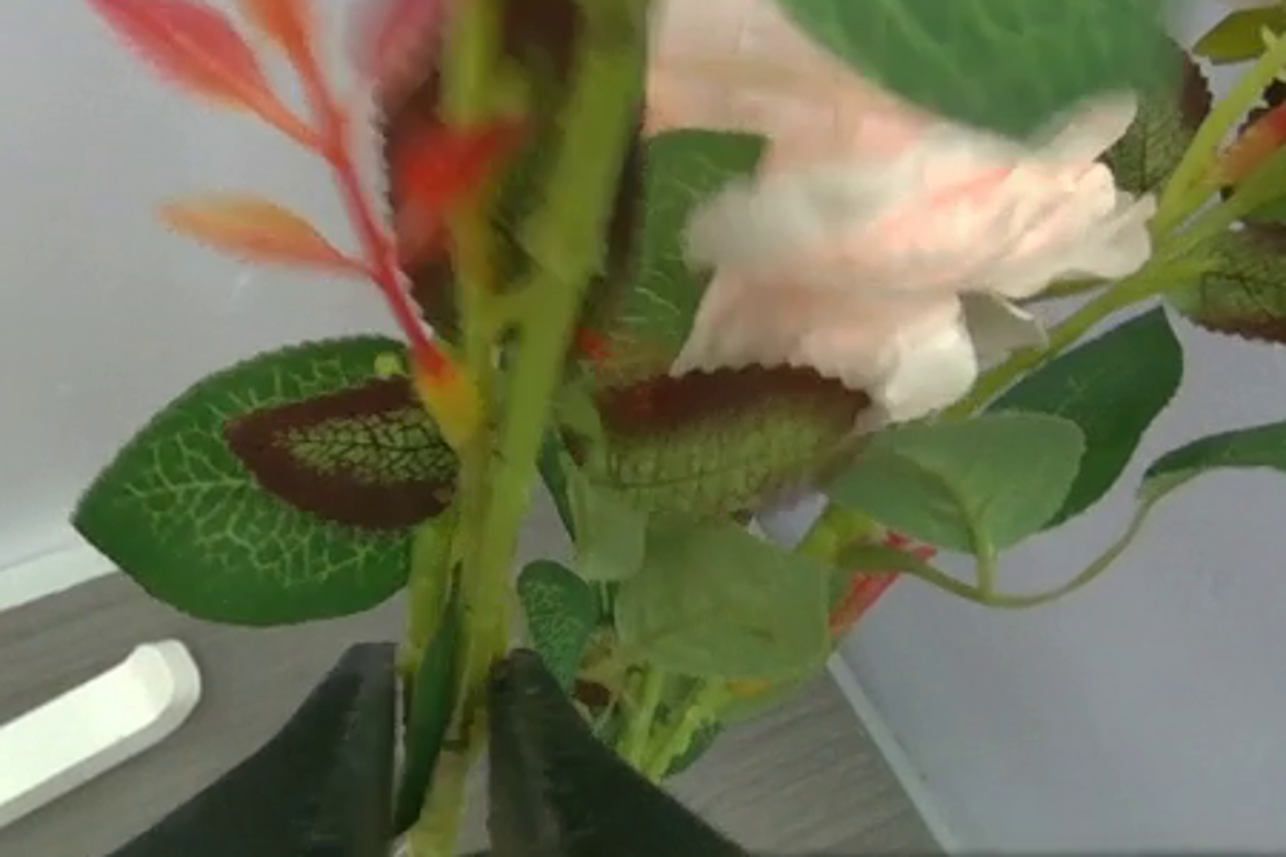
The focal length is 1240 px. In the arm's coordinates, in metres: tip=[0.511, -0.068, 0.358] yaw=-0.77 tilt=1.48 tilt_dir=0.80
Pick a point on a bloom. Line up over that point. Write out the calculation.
Bloom: at (907, 224)
Going straight down, the gripper lands at: (434, 675)
Offset right in the image ≈ 0.043 m
Offset up in the image ≈ 0.016 m
Image right, in the arm's axes = (cos(yaw), sin(yaw)) = (cos(-0.77), sin(-0.77)) = (0.718, -0.696)
Image up, in the arm's axes = (-sin(yaw), cos(yaw)) = (0.696, 0.718)
Move = offset right × image right + offset up × image up = 0.043 × (0.718, -0.696) + 0.016 × (0.696, 0.718) = (0.042, -0.018) m
Target = tip + move = (0.511, -0.068) + (0.042, -0.018) = (0.553, -0.086) m
Distance to move = √(0.042² + (-0.018)²) = 0.046 m
Lined up before the move (within 0.02 m)? 0.046 ≥ 0.02, so no
